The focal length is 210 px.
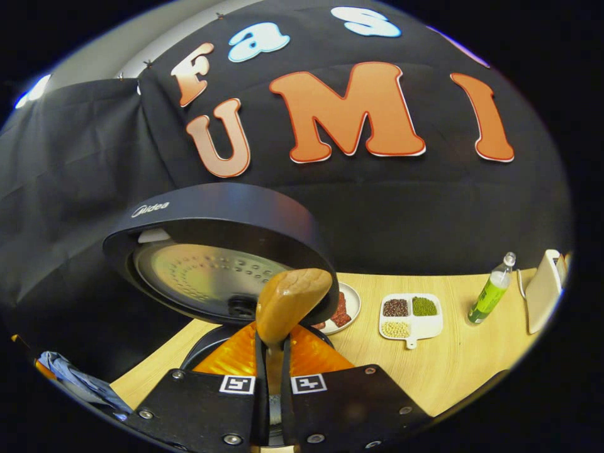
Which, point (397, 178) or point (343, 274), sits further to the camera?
point (343, 274)

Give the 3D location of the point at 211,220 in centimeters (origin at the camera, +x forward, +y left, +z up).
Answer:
(8.9, 4.3, 0.3)

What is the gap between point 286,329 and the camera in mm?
101

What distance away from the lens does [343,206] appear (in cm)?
55.3

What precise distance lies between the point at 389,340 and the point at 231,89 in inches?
35.24

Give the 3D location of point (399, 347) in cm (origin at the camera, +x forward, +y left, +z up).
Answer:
(31.9, -22.3, -28.5)

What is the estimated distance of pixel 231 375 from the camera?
6.1cm

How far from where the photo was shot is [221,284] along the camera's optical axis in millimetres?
189

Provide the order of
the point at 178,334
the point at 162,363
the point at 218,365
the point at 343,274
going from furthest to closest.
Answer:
the point at 343,274
the point at 178,334
the point at 162,363
the point at 218,365

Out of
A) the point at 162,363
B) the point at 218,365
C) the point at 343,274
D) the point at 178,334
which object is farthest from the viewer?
the point at 343,274

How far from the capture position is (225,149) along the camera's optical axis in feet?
2.003

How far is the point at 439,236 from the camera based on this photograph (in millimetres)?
485

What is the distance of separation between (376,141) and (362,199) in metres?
0.182

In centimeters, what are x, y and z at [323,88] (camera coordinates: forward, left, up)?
(40.1, -7.2, 40.0)

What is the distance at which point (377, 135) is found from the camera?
1.406 feet

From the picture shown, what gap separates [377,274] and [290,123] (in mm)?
582

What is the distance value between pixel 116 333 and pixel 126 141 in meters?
1.033

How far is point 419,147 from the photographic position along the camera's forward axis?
0.402 meters

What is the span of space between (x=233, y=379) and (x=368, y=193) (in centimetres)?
53.0

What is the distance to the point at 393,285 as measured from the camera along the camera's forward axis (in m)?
0.523

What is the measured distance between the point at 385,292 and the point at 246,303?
43.6 cm

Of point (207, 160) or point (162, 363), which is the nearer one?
point (162, 363)

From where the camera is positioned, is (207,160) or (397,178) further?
(207,160)
